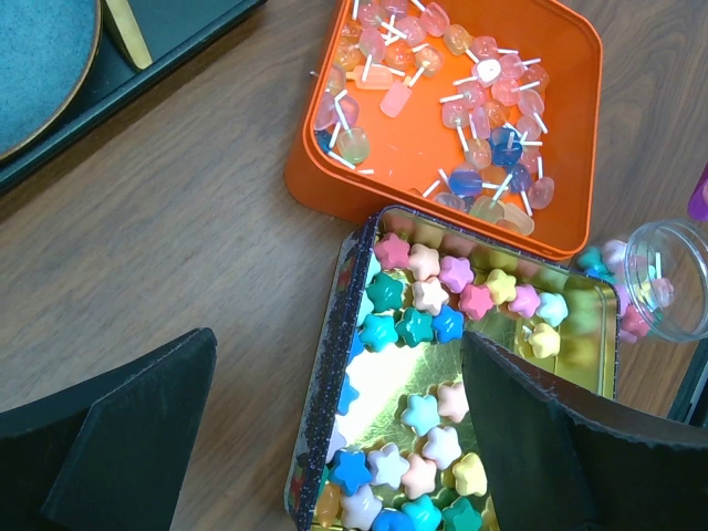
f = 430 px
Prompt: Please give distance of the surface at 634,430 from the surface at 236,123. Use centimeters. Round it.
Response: 25 centimeters

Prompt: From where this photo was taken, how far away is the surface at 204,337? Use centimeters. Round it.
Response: 14 centimeters

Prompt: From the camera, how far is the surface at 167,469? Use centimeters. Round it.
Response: 11 centimeters

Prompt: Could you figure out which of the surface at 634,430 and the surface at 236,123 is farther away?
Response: The surface at 236,123

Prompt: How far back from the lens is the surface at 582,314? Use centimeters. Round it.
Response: 29 centimeters

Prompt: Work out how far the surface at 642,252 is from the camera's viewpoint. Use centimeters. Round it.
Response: 30 centimeters

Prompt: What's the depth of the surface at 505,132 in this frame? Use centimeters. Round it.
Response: 32 centimeters

